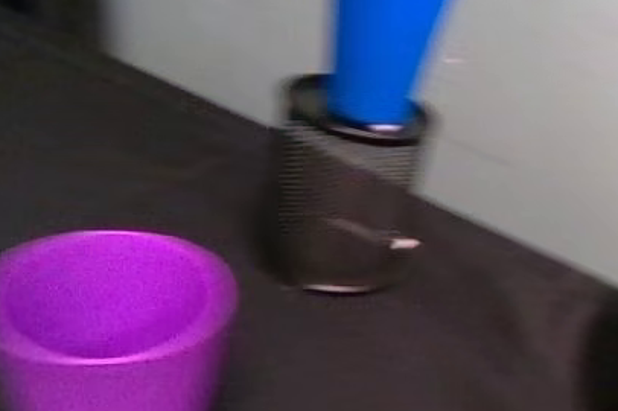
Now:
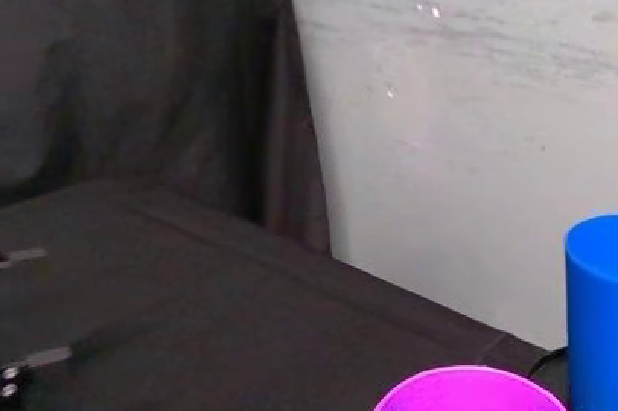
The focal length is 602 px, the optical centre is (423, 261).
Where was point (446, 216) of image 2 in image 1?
[237, 77]
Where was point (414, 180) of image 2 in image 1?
[207, 35]
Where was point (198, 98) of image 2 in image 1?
out of view
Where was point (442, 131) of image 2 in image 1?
out of view
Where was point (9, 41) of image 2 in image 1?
out of view
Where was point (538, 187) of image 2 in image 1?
hidden
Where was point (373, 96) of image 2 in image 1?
out of view
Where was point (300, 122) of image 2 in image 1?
out of view
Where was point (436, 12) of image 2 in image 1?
out of view
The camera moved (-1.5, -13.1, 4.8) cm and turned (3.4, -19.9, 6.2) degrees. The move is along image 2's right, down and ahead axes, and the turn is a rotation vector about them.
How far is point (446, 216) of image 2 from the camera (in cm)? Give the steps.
Match in image 1: (237, 77)
Lens distortion: small
With the camera's turn undone = (237, 77) rotated by (-3.4, 19.9, -6.2) degrees = (437, 132)
Disparity in y = 132 - 216 = -84 px
Pixels from centre = 132 - 261 = -129 px
Depth = (focal length * move down - pixels from centre * move ahead) / disparity = (602 * (-13.1) - (-129) * 4.8) / (-84) = (-7886.2 - (-619.2)) / (-84) = -7267 / (-84) = 86.5 cm
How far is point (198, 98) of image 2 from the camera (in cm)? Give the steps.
Match in image 1: out of view, so can't triangulate
Depth by eye: about 79.0 cm
